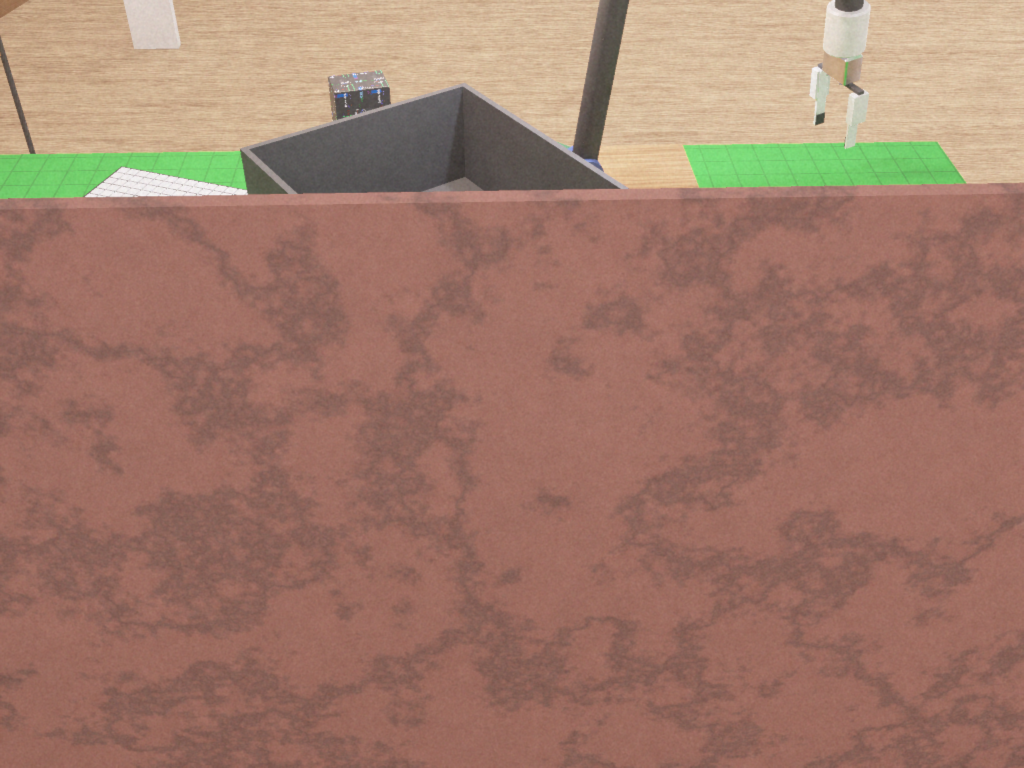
(1) What's the distance to the point at (414, 150) from the camera position in centimetres? Round it. Digits only.
Solution: 182
(2) Depth reading at the point at (874, 18) in centimetres? Round it. Digits only.
Solution: 406
(3) What's the distance to the point at (328, 542) from the camera position in centimetres? Round it. Digits only.
Solution: 131
